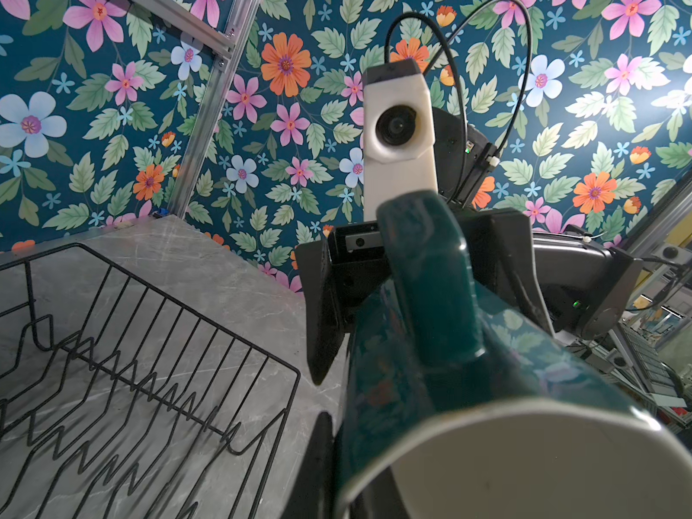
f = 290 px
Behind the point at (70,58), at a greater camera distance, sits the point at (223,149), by 35.6 cm.
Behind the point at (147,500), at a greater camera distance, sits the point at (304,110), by 40.1 cm.
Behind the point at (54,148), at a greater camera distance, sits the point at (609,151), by 19.8 cm.
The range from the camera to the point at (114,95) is 49.1 cm.
